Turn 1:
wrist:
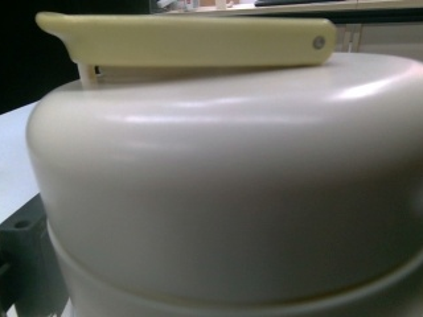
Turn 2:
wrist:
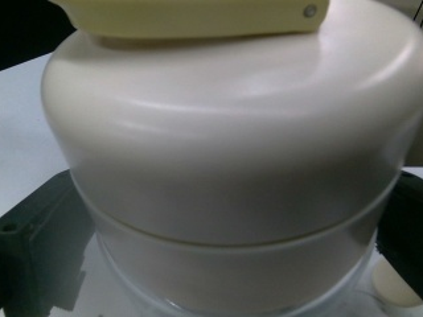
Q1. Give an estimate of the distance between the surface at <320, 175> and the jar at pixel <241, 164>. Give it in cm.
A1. 1.3 centimeters

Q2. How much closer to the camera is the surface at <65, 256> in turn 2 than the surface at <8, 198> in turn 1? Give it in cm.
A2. 20.7 centimeters

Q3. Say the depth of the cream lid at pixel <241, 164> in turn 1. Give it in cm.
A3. 4.4 centimeters

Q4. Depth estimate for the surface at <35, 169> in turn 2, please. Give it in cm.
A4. 21.3 centimeters

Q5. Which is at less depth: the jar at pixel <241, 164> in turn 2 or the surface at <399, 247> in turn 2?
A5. the jar at pixel <241, 164> in turn 2

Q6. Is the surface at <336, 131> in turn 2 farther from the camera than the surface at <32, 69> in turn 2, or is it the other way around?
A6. the surface at <32, 69> in turn 2

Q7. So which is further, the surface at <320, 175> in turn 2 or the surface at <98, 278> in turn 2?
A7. the surface at <98, 278> in turn 2

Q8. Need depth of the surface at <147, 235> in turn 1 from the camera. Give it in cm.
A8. 4.9 centimeters

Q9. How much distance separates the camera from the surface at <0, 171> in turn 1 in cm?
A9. 32.8 centimeters

